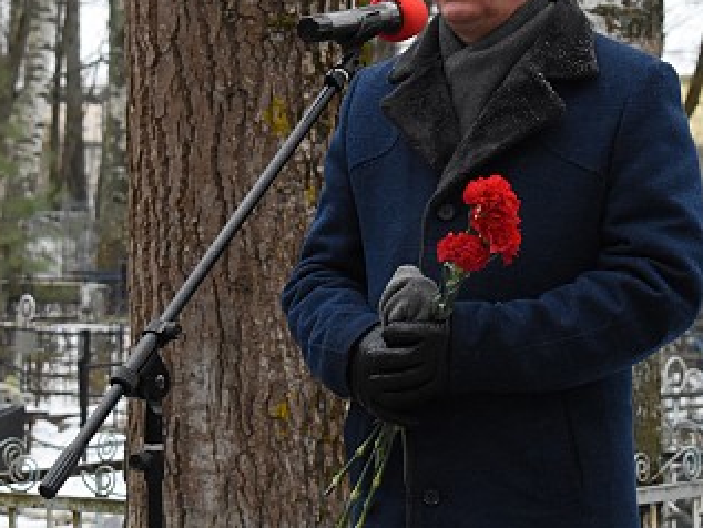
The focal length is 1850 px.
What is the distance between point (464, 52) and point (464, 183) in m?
0.23

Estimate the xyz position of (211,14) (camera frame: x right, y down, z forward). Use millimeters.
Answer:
(-322, -576, 4252)

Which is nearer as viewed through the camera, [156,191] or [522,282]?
[522,282]

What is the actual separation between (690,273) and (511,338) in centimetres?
30

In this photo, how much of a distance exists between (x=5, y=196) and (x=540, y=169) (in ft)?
57.4

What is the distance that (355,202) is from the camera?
3095mm

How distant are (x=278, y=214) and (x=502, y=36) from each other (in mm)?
1487

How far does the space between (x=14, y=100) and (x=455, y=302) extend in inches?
802

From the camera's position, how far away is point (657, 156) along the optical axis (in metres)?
2.84

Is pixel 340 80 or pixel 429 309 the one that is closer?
pixel 429 309

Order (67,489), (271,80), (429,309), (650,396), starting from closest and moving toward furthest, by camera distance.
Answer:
(429,309) < (271,80) < (650,396) < (67,489)

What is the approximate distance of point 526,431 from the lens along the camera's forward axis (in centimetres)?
283

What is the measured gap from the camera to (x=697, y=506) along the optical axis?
5.51 m

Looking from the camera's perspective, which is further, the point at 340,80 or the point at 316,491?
the point at 316,491

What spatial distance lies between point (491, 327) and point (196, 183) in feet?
5.56

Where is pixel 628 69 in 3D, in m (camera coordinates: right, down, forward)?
(0.43, -0.30, 2.92)

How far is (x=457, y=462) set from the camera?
2.83m

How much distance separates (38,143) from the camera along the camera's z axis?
22.3 m

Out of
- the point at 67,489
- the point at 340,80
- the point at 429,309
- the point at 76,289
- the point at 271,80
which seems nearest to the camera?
the point at 429,309

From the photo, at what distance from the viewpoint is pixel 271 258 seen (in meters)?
4.30

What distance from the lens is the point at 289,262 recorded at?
430 centimetres

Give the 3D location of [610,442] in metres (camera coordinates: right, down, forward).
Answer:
(0.40, 0.27, 2.89)

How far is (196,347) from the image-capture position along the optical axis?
14.1ft
